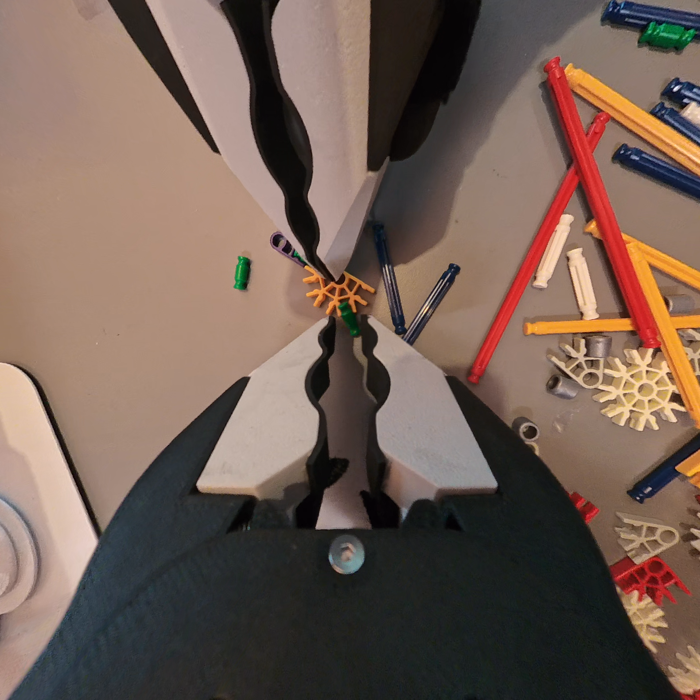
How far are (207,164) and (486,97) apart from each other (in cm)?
14.6

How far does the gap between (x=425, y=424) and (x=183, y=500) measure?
0.058m

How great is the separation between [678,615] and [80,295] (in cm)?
36.6

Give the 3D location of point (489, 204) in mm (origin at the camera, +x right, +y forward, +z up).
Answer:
(68, 143, 71)

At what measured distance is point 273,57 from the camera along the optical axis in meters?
0.073

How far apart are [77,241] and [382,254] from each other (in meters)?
0.184

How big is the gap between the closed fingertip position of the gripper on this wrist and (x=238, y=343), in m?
0.067

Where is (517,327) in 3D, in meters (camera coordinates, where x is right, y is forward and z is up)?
(0.083, 0.145, 0.011)

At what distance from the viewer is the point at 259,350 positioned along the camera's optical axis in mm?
166

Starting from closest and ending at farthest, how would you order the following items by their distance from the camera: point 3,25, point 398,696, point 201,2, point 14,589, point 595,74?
point 398,696 < point 201,2 < point 595,74 < point 3,25 < point 14,589

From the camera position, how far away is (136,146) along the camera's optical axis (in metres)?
0.167

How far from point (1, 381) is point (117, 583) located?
0.764 ft

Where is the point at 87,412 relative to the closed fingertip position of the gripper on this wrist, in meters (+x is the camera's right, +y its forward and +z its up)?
(-0.166, 0.034, -0.055)

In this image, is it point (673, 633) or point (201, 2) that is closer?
point (201, 2)

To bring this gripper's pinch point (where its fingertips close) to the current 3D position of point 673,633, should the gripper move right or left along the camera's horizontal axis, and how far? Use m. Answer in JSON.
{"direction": "right", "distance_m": 0.159}

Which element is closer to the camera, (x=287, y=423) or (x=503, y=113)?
(x=287, y=423)

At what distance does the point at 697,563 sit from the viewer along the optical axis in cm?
14.1

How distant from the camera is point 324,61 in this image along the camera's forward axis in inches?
2.72

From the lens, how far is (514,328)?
145 mm

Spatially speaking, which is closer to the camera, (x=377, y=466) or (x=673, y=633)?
(x=377, y=466)

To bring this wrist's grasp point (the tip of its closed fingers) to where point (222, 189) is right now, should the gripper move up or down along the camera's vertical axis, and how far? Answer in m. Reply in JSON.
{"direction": "up", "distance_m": 0.073}

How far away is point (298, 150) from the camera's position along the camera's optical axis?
11.2 centimetres

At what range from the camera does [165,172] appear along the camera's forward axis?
16.6cm

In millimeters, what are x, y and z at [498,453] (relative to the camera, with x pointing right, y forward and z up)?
(35, 70, -25)

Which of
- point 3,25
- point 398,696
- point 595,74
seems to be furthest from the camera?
point 3,25

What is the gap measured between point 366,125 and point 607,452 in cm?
17.6

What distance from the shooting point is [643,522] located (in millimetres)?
138
